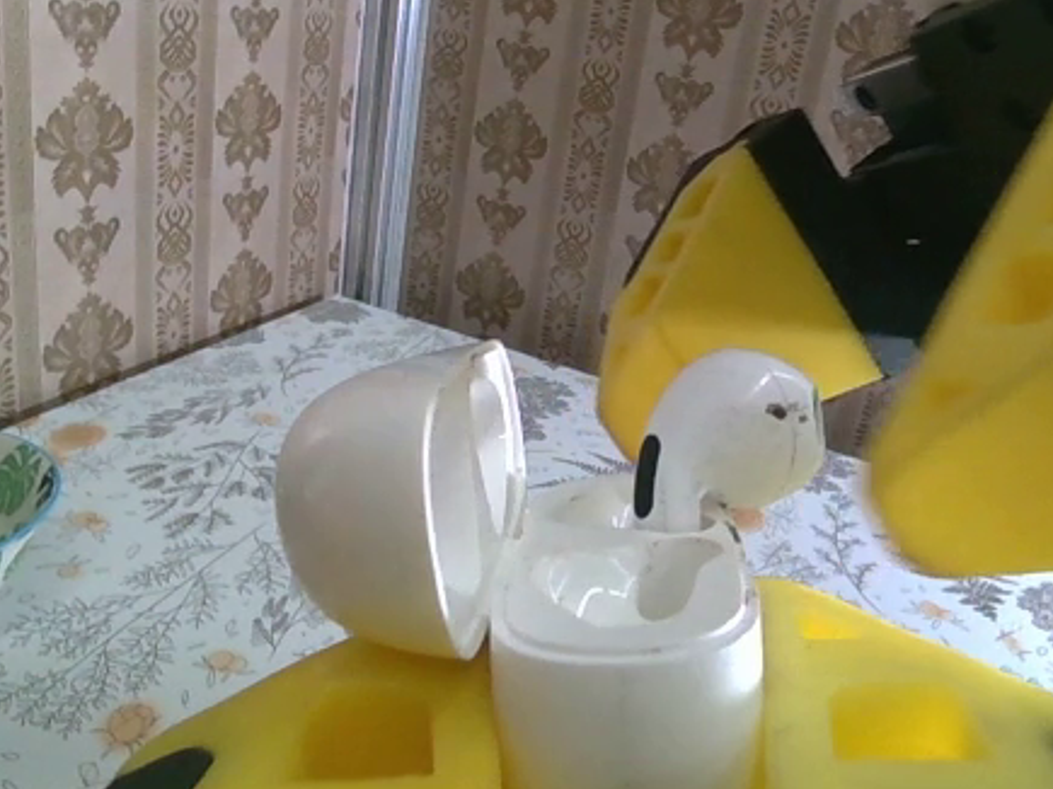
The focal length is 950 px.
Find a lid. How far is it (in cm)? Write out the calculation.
Location: (403, 465)
Edge pixels: (400, 361), (400, 647)
Span in the image = 647 − 361 = 286 px
Actual span ≈ 2.2 cm
Distance from the camera = focal length × actual span ÷ span in the image = 950 × 2.2 ÷ 286 = 7.3 cm
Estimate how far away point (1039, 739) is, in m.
0.062
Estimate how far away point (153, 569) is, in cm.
45.3
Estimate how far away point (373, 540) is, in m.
0.067
